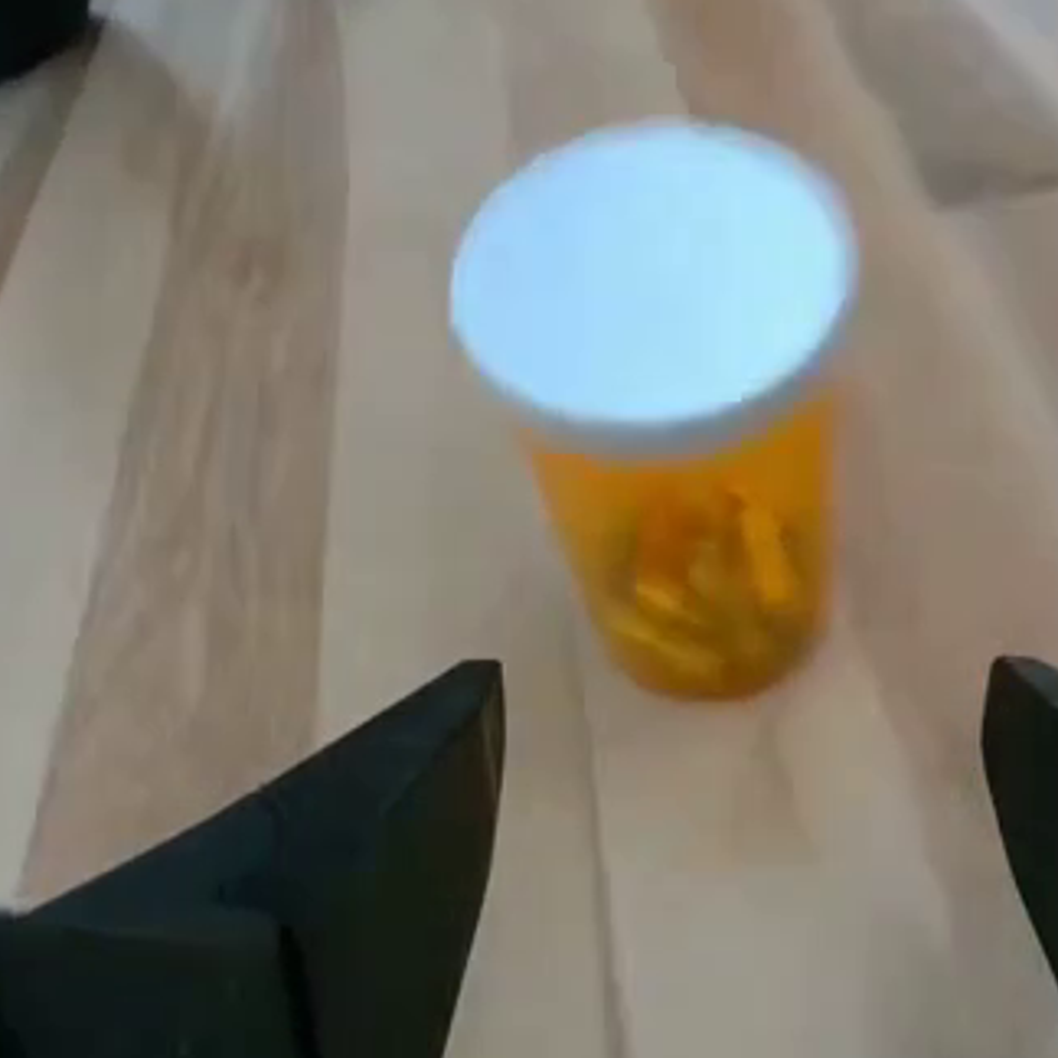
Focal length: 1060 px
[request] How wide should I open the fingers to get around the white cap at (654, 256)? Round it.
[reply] Approx. 5 centimeters.
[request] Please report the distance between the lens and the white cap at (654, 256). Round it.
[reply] Approx. 12 centimeters.
